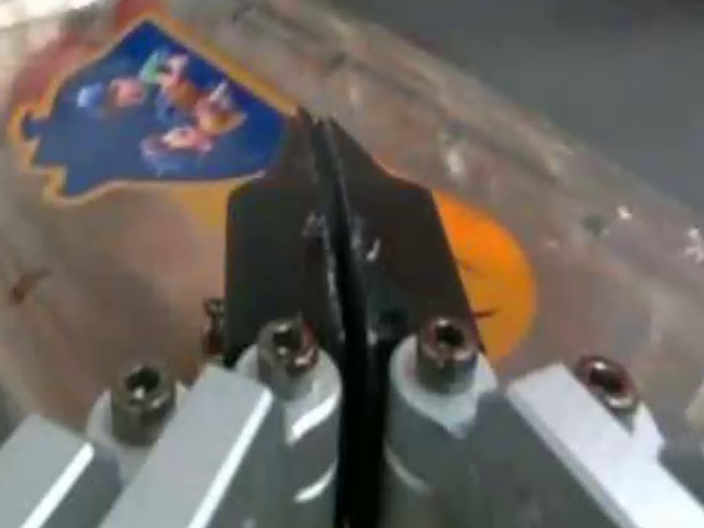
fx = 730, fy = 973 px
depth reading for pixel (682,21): 0.281 metres
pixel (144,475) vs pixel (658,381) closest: pixel (144,475)
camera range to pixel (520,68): 0.256 metres
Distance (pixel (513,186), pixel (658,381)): 0.059 metres
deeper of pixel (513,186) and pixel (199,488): pixel (513,186)
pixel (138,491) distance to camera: 0.074 metres
